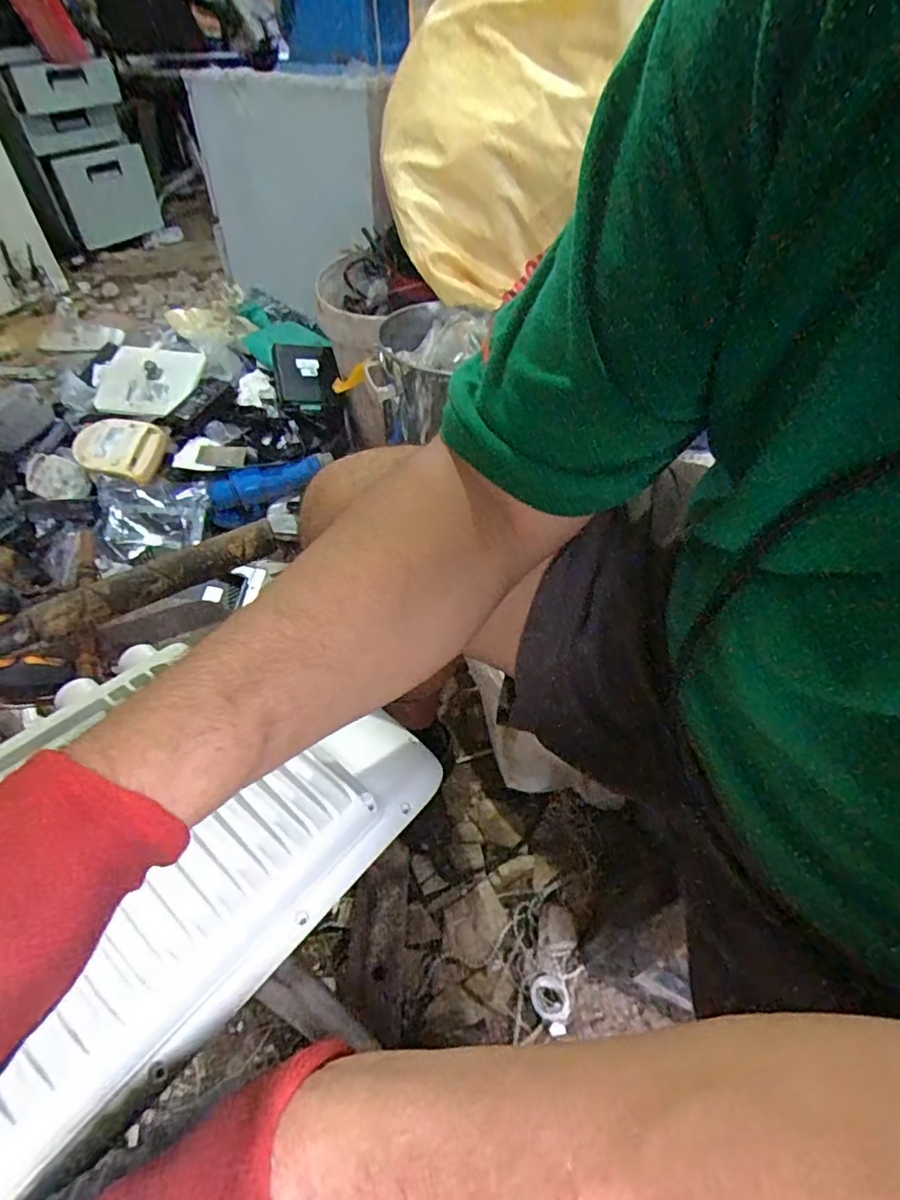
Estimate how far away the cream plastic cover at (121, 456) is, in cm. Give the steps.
Opposite edges: (71, 451), (168, 451)
True size ~ 17.6 cm
Size in pixels = 168 - 71 = 97 px
Focal length ~ 570 px
Depth = focal length * true size / size in pixels = 570 * 17.6 / 97 = 103.4 cm
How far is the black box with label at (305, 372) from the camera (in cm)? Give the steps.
Opposite edges: (273, 373), (337, 373)
True size ~ 12.9 cm
Size in pixels = 337 - 273 = 64 px
Depth = focal length * true size / size in pixels = 570 * 12.9 / 64 = 114.9 cm
